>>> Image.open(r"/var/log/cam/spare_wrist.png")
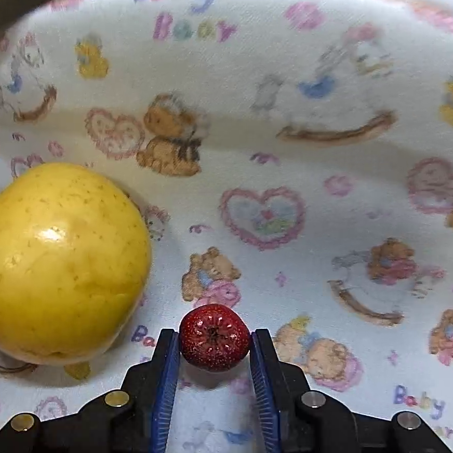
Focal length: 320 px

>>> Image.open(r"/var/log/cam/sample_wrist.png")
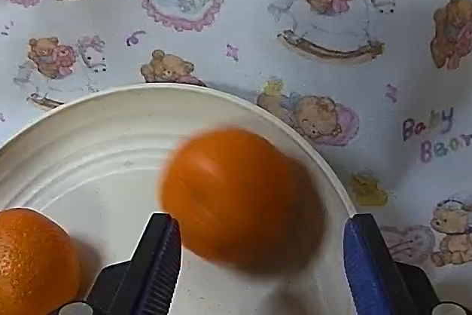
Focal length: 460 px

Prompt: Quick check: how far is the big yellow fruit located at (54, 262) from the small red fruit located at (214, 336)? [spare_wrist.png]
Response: 6.1 centimetres

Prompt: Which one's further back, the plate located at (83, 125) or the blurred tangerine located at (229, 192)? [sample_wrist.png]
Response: the plate

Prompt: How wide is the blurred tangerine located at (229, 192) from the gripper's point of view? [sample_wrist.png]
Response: 4.4 centimetres

